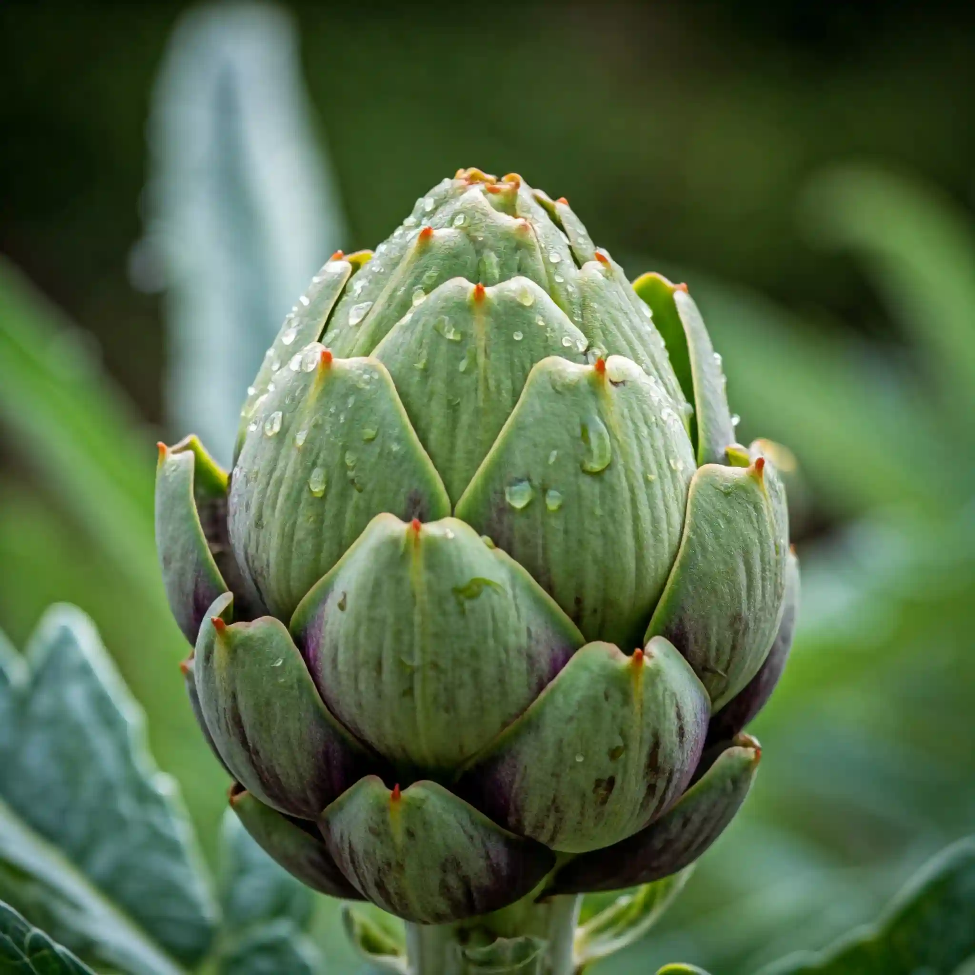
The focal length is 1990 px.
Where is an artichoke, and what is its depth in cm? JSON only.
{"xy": [483, 573], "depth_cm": 26.7}
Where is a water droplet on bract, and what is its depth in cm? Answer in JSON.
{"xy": [595, 444], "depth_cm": 27.6}
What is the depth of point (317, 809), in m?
0.28
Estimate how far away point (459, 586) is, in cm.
26.6
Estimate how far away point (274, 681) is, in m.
0.27
